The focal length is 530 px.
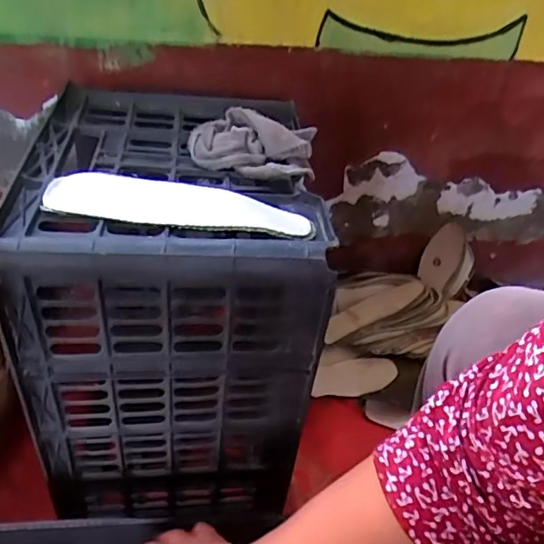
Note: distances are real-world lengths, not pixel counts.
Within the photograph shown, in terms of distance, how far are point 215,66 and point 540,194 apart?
67.6 cm

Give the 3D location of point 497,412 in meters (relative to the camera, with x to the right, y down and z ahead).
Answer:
(0.127, 0.079, 0.293)

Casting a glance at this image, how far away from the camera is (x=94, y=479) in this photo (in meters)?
0.601

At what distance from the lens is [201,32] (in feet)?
2.354

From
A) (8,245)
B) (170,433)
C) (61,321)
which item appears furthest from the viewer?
(170,433)

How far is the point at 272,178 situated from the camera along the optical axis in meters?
0.522

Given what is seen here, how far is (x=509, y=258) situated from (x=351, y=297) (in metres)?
0.390

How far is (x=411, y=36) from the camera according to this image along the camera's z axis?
78.5cm

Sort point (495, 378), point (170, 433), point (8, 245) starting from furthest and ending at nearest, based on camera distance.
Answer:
1. point (170, 433)
2. point (8, 245)
3. point (495, 378)

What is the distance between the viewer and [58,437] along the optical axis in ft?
1.756

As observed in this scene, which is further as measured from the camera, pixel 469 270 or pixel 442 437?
pixel 469 270

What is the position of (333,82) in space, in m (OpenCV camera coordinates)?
(0.092, -0.283, 0.786)

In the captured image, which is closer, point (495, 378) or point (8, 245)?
point (495, 378)

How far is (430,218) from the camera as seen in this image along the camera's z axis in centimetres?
101.4

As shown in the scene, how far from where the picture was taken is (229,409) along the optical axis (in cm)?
55.2

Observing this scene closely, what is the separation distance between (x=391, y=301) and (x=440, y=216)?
0.196 metres

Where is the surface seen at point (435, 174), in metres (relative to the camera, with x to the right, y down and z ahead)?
(0.295, -0.176, 0.943)

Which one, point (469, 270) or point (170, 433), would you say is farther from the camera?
point (469, 270)

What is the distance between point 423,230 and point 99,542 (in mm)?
772

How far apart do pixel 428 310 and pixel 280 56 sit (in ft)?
1.672

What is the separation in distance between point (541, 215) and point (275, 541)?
36.13 inches

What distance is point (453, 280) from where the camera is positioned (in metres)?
1.030

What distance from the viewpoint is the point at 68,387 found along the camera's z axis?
49.5cm
